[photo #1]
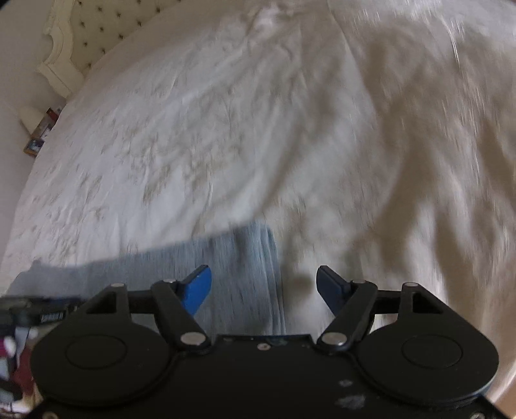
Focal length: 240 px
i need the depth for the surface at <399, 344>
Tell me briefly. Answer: Roughly 0.049 m.
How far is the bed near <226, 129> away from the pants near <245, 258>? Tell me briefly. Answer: approx 0.162 m
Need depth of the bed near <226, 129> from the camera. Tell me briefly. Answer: About 0.275 m.
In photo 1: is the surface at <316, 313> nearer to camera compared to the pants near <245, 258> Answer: Yes.
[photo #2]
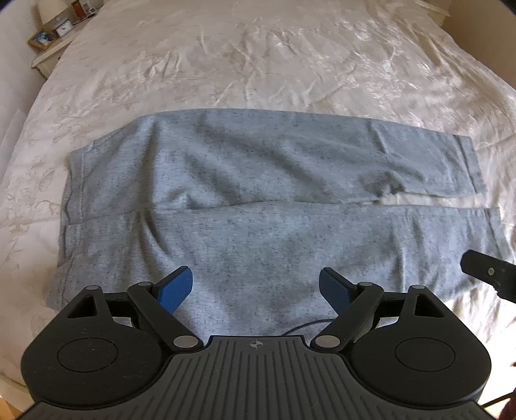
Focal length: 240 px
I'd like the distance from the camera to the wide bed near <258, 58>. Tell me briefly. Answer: Roughly 0.434 m.
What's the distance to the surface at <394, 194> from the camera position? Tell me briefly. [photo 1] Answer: I'd say 0.148 m.
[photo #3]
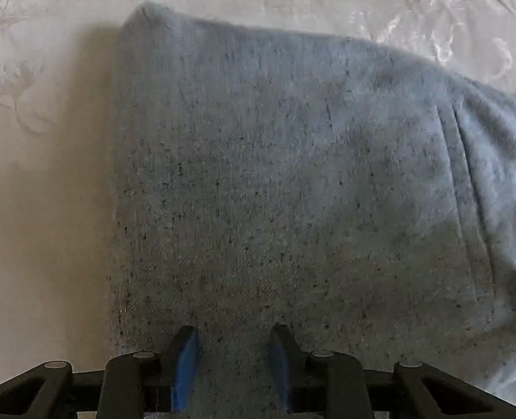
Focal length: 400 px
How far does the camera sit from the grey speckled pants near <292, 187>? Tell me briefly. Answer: Looks like 0.167 m.
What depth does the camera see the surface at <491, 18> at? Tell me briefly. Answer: Its depth is about 0.325 m.
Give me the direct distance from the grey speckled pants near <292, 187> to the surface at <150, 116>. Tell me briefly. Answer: Looks like 0.072 m.
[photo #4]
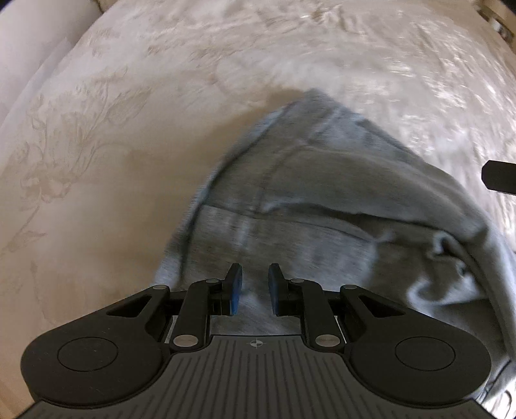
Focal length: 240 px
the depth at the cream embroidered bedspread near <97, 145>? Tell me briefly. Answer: Depth: 0.194 m.
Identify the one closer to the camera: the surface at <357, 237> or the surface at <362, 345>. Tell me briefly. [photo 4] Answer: The surface at <362, 345> is closest.
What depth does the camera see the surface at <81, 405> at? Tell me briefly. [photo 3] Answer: The depth is 0.082 m.
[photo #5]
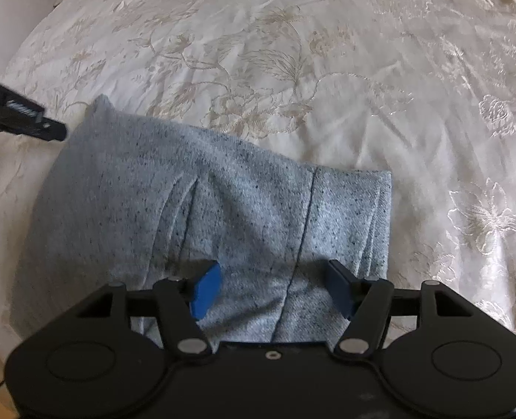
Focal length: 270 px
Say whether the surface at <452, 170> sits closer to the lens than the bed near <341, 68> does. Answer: Yes.
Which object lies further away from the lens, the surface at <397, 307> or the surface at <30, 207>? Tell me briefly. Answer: My answer is the surface at <30, 207>.
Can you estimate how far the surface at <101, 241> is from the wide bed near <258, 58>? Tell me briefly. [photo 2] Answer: Around 0.467 m, point to point.
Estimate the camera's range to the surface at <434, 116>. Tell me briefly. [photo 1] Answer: The depth is 0.135 m.
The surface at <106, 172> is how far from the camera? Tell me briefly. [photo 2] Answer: About 0.352 m from the camera.
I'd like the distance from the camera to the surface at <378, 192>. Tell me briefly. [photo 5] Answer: It's 0.177 m away.
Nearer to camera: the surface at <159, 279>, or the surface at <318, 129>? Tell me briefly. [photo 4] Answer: The nearer one is the surface at <159, 279>.
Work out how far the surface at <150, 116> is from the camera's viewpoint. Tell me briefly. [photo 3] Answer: The camera is 0.176 m from the surface at <150, 116>.
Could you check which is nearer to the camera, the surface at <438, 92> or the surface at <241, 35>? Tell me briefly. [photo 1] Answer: The surface at <438, 92> sits closer.
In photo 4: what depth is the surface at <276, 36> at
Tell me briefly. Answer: Somewhere near 0.260 m.
